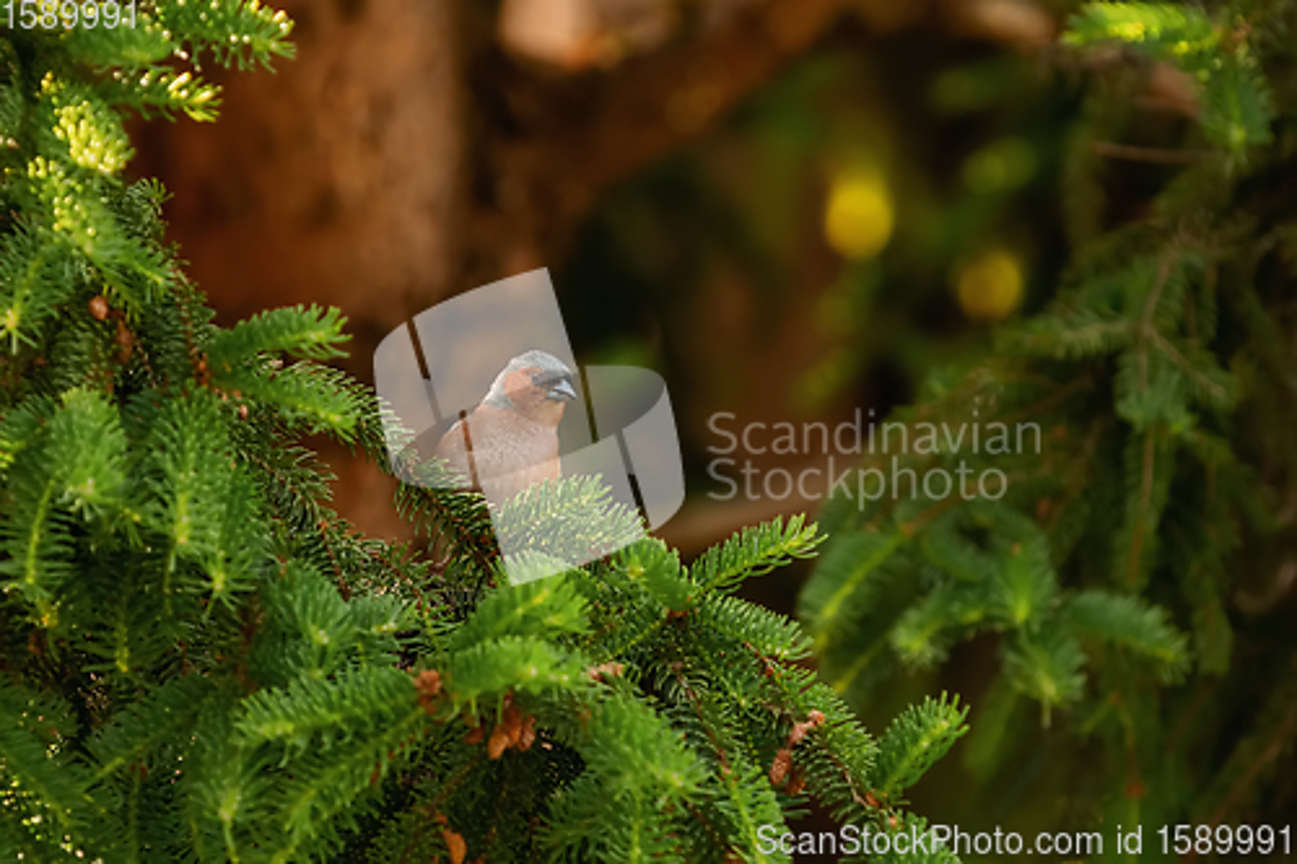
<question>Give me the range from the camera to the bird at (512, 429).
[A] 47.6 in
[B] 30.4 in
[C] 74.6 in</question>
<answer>[B]</answer>
